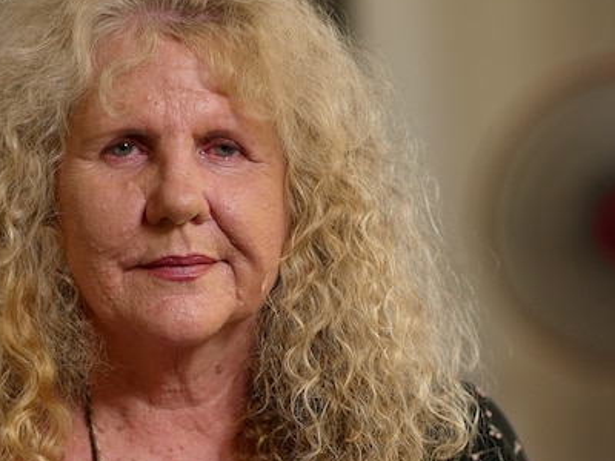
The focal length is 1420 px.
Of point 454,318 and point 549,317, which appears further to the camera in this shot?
point 549,317

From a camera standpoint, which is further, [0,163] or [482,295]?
[482,295]

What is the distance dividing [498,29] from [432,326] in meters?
2.39

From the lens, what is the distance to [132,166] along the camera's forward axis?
141cm

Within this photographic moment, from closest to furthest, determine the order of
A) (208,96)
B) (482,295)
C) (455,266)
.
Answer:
(208,96), (455,266), (482,295)

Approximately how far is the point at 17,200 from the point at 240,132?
0.25 metres

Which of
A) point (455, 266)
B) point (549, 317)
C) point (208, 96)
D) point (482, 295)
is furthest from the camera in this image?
point (482, 295)

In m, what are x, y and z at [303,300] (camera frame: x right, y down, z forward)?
(0.00, 0.08, 1.54)

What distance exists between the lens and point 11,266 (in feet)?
4.94

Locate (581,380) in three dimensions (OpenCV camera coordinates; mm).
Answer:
(733, 401, 3793)

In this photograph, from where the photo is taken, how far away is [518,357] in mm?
3785

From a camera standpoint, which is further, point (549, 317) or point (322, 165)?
point (549, 317)

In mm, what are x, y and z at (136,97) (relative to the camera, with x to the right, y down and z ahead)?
(-169, -131, 1400)

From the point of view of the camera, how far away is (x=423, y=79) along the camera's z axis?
3.84 meters

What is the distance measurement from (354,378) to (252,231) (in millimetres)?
215

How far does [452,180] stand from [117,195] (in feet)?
8.17

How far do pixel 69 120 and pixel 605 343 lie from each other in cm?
173

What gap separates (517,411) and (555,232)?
1.00 meters

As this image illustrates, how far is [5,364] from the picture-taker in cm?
151

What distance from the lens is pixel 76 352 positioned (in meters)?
1.53

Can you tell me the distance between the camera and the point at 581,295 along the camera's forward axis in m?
2.94

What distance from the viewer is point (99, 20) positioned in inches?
57.0

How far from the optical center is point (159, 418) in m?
1.52
